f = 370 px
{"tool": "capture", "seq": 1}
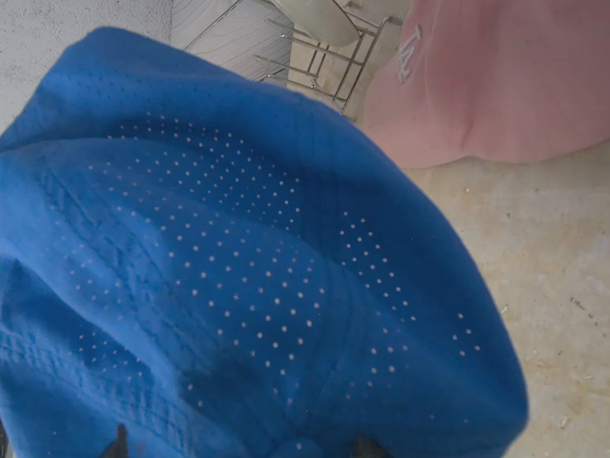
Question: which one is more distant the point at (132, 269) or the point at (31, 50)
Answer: The point at (31, 50).

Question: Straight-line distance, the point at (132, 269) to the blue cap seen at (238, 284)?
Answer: 2.9 centimeters.

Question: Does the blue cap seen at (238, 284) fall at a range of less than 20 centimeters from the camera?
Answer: Yes.

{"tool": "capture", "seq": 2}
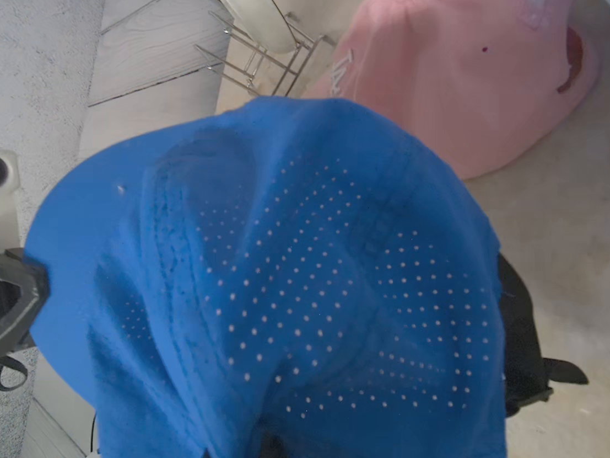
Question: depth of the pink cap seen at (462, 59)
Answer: 27.1 centimeters.

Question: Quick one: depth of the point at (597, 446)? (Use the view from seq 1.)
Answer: 26.5 centimeters.

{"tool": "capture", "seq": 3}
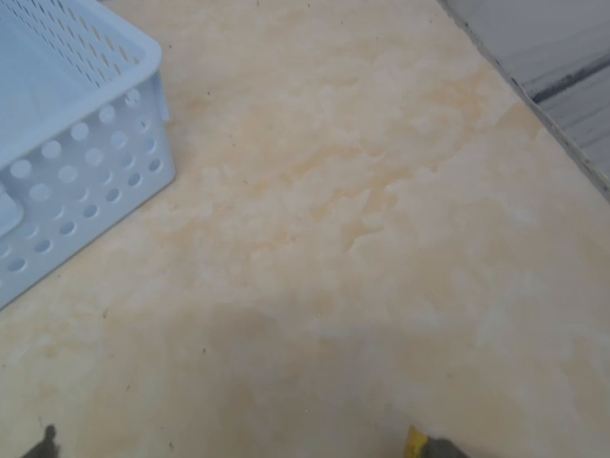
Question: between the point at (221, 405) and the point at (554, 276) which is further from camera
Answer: The point at (554, 276).

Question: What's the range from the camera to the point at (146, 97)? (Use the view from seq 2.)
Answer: 65.0 centimeters.

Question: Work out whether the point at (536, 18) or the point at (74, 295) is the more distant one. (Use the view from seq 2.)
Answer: The point at (536, 18).

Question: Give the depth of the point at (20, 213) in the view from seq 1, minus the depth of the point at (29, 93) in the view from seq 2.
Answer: -43.9 centimeters.

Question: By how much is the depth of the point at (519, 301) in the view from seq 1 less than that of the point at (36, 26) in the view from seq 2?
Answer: 22.7 centimeters.

